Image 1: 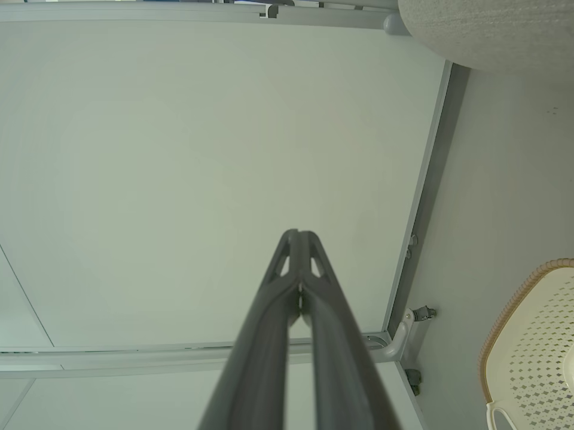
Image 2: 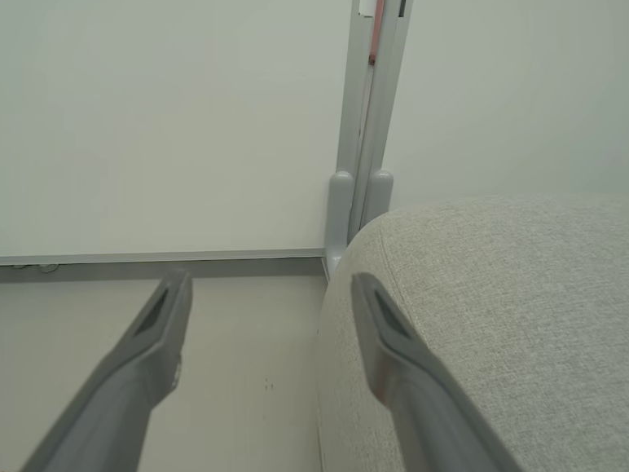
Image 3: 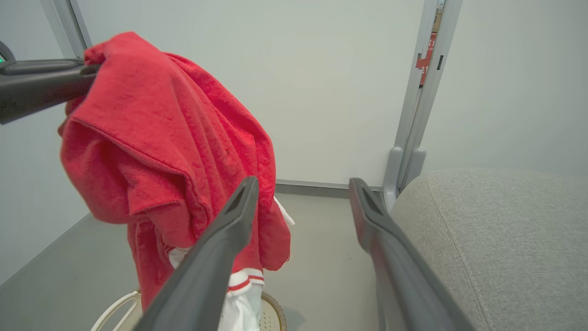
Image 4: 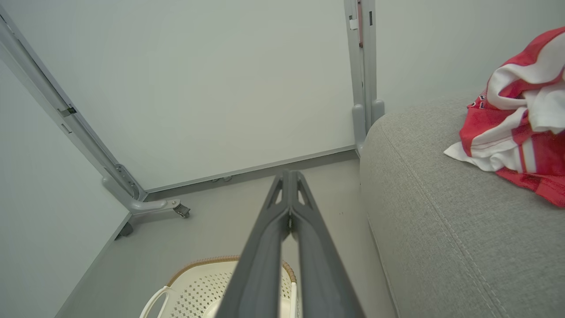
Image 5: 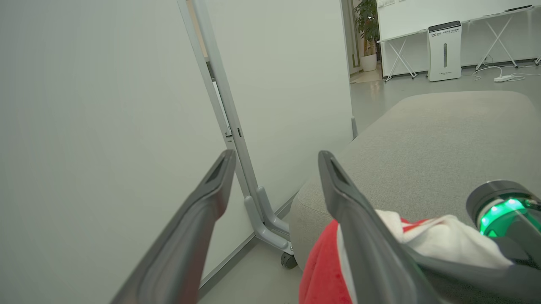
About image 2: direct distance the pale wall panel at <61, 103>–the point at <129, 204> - 18.7 centimetres.
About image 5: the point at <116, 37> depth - 47.3 centimetres.
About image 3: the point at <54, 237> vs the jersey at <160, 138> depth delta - 45.6 centimetres.
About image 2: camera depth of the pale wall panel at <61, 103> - 55.6 centimetres.
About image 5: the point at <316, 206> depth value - 50.6 centimetres.
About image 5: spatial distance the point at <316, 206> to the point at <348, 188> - 45.6 centimetres.
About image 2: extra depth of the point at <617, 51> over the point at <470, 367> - 40.7 centimetres.
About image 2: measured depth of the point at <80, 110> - 56.6 centimetres.
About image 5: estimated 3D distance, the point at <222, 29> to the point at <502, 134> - 88.5 centimetres.
